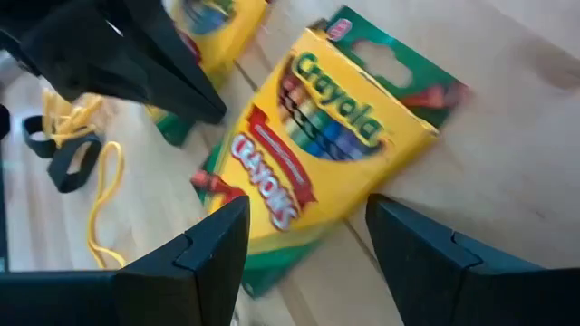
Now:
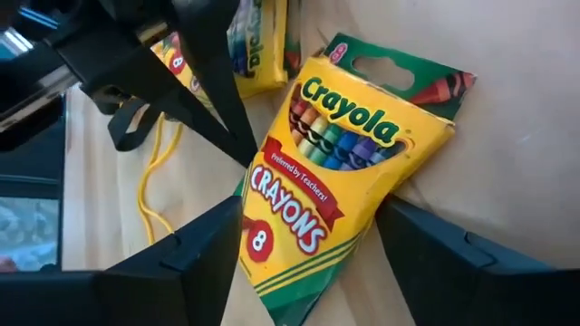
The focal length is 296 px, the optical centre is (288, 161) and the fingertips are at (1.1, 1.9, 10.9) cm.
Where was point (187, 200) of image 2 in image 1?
[135, 231]
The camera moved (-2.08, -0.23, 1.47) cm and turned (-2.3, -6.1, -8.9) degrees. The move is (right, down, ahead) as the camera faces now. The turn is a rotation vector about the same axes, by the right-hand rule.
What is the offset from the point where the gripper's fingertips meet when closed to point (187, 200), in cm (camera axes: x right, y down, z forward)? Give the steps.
In image 1: (135, 231)
Lens distortion: small
With the camera's turn undone = (135, 231) rotated by (2.3, 6.1, 8.9) degrees = (166, 195)
Parallax in x = 166 - 187 = -21 px
Pixels from centre = 166 - 288 = -122 px
Depth = (focal length * move right - pixels from centre * move ahead) / parallax = (296 * (-2.08) - (-122) * 1.47) / (-21) = (-615.68 - (-179.34)) / (-21) = -436.34 / (-21) = 20.8 cm
Right of the camera = (x - centre x) * depth / focal length = (187 - 288) * 20.8 / 296 = -7.1 cm
Down from the camera = (y - centre y) * depth / focal length = (200 - 161) * 20.8 / 296 = 2.7 cm
Offset = (right, down, depth) - fingertips = (-7.1, 2.7, 20.8) - (1.1, 1.9, 10.9) = (-8.2, 0.8, 9.9) cm
Between the fingers? no
